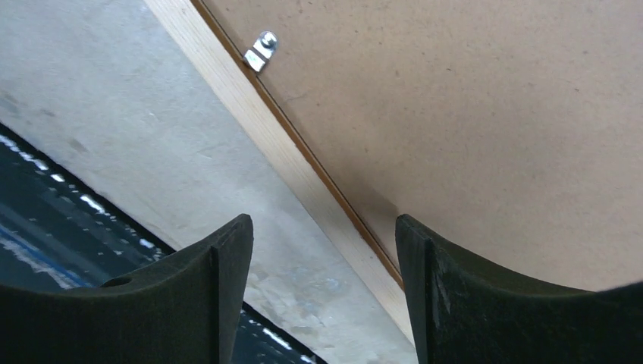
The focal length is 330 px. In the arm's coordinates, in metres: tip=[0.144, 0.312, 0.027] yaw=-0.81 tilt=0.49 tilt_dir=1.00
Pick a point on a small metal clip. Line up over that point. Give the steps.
Small metal clip: at (258, 56)
Going straight down, the gripper lands at: (325, 215)
Offset right in the image ≈ -0.027 m
Offset up in the image ≈ 0.069 m
Image right, in the arm's axes = (cos(yaw), sin(yaw)) = (cos(-0.81), sin(-0.81)) = (0.689, -0.724)
Image up, in the arm's axes = (-sin(yaw), cos(yaw)) = (0.724, 0.689)
Move = offset right * image right + offset up * image up = -0.027 * (0.689, -0.724) + 0.069 * (0.724, 0.689) = (0.031, 0.067) m
New position = tip + move = (0.144, 0.312) + (0.031, 0.067) = (0.175, 0.379) m
Distance to move = sqrt(0.031^2 + 0.067^2) = 0.074 m
Already lined up (within 0.02 m)? 0.074 >= 0.02, so no
